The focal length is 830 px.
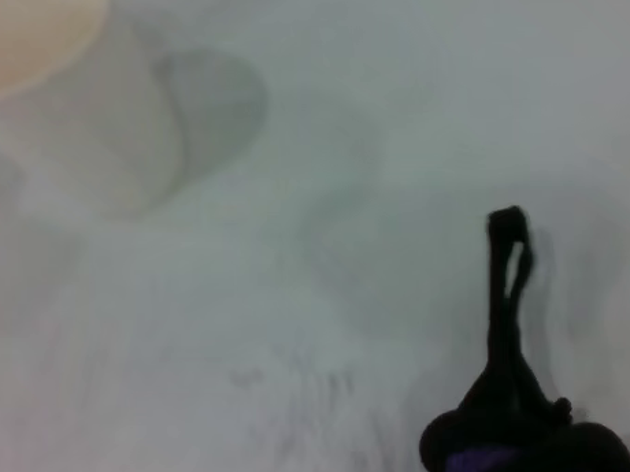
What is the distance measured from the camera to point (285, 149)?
33.2cm

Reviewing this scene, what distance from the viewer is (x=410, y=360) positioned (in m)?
0.27

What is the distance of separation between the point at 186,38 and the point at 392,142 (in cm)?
12.5

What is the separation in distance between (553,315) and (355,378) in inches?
2.62

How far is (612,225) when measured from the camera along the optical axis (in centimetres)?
27.0

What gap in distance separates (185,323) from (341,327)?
0.06 m

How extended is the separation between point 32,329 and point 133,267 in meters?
0.05

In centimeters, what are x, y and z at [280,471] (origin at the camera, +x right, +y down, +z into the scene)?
(-1.1, 7.4, 26.5)

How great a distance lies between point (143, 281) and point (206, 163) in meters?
0.06

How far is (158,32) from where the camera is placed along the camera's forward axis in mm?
393

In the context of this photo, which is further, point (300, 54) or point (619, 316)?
point (300, 54)

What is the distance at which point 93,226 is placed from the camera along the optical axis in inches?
13.41

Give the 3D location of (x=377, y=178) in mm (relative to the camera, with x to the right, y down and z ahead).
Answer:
(23, -22, 311)

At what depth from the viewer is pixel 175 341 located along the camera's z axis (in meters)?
0.30

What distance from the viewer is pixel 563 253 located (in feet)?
0.89

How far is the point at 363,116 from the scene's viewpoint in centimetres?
32.9

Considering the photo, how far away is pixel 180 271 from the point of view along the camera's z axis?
0.32 m

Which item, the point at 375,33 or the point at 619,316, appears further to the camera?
the point at 375,33

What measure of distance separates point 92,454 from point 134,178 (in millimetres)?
101

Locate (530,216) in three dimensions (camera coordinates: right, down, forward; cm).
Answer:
(7.3, -0.7, 28.0)
